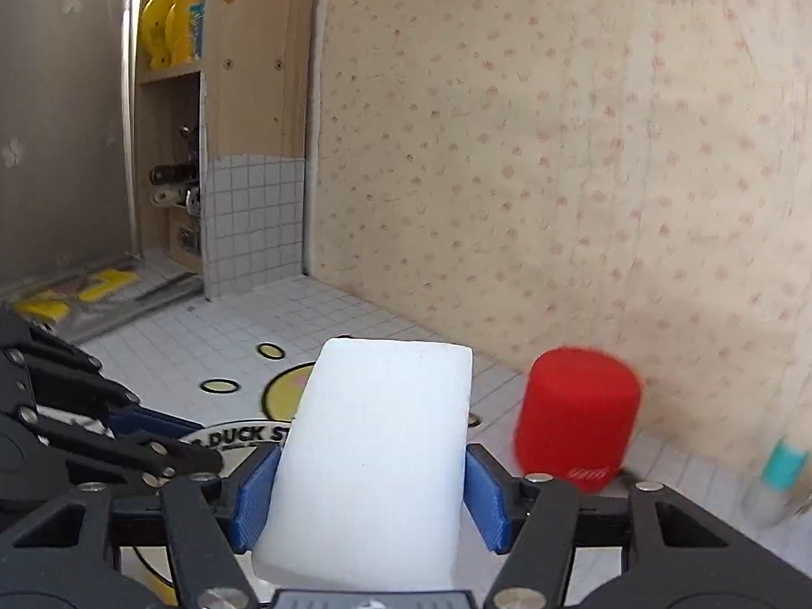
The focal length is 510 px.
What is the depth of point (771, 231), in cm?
25.3
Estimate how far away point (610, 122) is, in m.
0.303
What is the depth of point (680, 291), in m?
0.320
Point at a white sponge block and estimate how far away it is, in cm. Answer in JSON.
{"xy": [393, 538], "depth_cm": 11.6}
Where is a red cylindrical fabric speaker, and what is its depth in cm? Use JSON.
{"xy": [581, 401], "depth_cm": 27.4}
